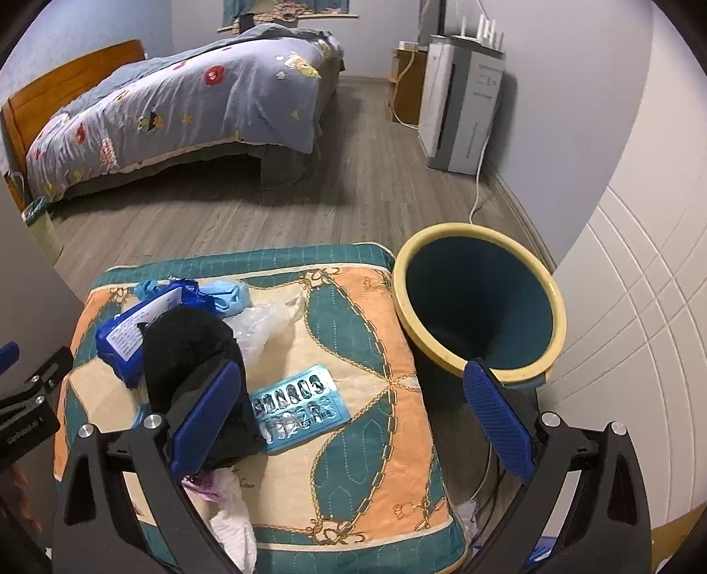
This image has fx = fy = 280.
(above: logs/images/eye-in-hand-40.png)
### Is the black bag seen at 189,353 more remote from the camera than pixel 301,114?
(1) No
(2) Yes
(1) No

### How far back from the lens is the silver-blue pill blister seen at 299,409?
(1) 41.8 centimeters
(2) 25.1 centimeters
(2) 25.1 centimeters

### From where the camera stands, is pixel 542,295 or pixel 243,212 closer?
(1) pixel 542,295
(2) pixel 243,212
(1) pixel 542,295

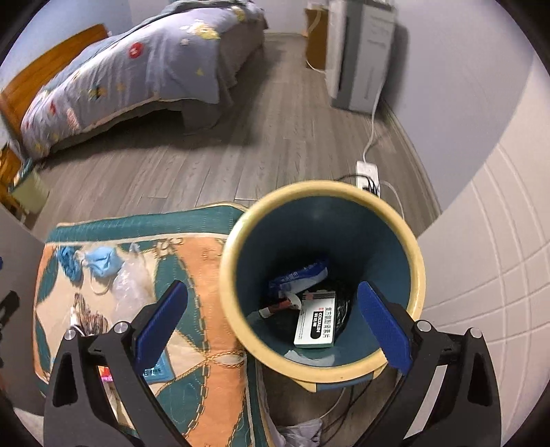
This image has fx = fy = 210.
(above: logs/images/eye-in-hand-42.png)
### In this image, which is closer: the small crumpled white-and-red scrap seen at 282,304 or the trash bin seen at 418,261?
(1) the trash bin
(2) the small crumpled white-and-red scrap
(1) the trash bin

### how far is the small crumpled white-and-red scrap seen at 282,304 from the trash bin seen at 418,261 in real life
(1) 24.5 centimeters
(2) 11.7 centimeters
(1) 24.5 centimeters

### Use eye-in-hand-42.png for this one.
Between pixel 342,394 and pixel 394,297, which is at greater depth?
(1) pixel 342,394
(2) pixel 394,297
(1) pixel 342,394

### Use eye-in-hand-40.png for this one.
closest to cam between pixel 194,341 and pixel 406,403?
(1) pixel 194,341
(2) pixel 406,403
(1) pixel 194,341

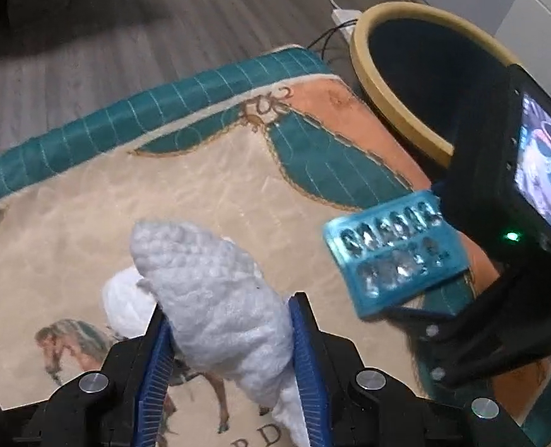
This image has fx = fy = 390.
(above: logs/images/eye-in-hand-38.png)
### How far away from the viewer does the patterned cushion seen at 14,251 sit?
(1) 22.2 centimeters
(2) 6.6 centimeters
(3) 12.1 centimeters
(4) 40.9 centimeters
(1) 22.2 centimeters

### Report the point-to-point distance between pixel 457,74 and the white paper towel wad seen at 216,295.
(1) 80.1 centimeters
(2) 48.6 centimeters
(2) 48.6 centimeters

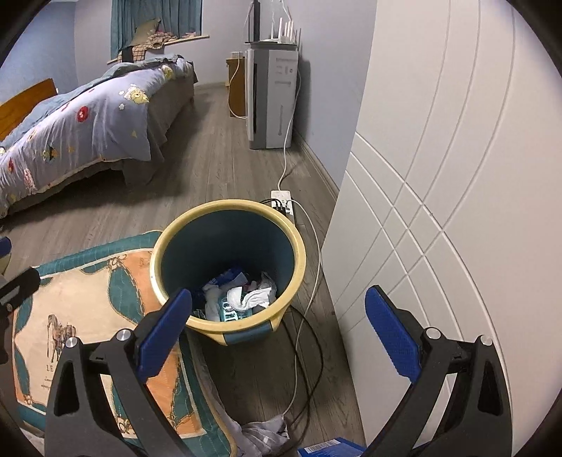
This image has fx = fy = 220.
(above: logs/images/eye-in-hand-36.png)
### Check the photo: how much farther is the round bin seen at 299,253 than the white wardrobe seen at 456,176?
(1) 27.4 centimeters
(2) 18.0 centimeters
(2) 18.0 centimeters

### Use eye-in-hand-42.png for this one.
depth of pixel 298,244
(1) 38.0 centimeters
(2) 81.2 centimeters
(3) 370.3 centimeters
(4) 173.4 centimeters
(1) 38.0 centimeters

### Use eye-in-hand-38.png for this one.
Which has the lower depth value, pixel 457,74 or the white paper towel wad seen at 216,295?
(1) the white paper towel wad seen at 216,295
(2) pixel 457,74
(1) the white paper towel wad seen at 216,295

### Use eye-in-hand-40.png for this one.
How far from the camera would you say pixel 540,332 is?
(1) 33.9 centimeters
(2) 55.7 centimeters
(1) 33.9 centimeters

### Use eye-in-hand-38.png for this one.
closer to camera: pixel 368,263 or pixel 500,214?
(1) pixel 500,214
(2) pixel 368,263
(1) pixel 500,214

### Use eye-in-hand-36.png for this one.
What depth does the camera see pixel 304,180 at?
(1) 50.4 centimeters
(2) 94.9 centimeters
(2) 94.9 centimeters

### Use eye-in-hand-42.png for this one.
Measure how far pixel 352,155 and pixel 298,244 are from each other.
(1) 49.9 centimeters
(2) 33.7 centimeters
(1) 49.9 centimeters

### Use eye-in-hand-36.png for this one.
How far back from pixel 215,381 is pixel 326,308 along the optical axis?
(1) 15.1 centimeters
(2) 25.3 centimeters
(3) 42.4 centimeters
(1) 15.1 centimeters

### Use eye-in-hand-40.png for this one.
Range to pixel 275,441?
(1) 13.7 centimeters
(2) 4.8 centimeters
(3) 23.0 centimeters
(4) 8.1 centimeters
(3) 23.0 centimeters

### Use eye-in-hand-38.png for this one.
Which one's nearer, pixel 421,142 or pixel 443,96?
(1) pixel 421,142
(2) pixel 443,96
(1) pixel 421,142

